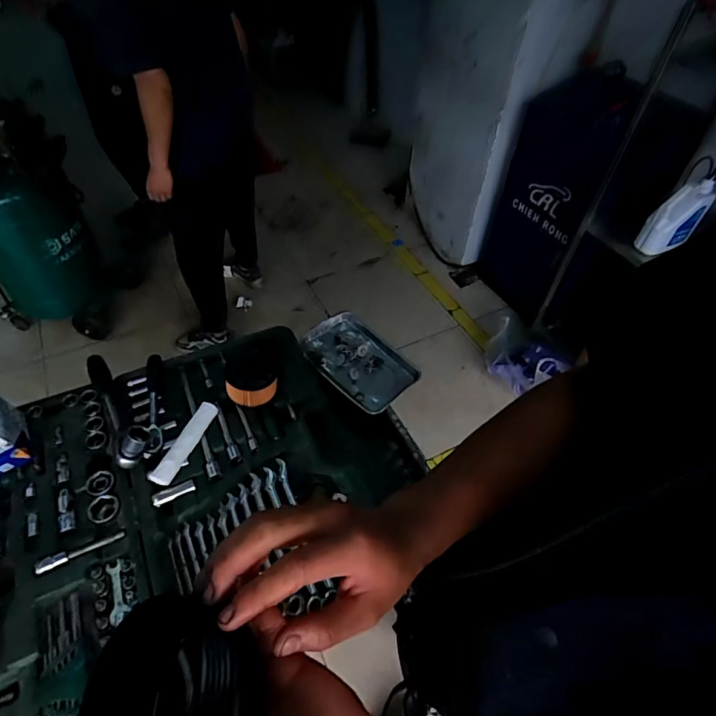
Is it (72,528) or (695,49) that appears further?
(695,49)

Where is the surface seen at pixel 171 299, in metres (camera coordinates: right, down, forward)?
(-0.890, -0.281, 2.207)

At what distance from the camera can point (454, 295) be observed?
2.341m

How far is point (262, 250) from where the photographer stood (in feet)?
7.747

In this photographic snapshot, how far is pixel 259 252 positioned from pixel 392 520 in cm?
215.6

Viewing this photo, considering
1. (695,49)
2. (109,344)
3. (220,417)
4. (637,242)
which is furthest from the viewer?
(109,344)

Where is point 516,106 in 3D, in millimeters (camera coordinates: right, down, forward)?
(649, -1025, 1880)

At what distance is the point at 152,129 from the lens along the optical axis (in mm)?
1271

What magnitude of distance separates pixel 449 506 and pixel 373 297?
2.173 m

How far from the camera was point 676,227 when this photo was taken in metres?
1.410

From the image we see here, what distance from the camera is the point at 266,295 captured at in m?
2.307

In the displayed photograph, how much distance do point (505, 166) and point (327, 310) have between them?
42.89 inches

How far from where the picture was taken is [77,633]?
1.934 ft

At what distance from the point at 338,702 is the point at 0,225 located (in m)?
1.982

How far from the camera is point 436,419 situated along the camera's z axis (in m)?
1.776

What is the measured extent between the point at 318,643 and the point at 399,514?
11.5 centimetres

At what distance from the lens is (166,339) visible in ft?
6.939

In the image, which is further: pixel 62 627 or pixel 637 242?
pixel 637 242

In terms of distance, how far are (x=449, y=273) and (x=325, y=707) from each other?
7.644ft

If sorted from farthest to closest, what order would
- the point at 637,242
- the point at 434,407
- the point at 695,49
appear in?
the point at 434,407 → the point at 637,242 → the point at 695,49

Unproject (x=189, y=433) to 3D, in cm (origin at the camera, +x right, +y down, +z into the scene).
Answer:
(-27.3, 12.2, 74.8)

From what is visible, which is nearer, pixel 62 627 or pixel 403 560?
pixel 403 560

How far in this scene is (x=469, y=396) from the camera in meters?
1.847
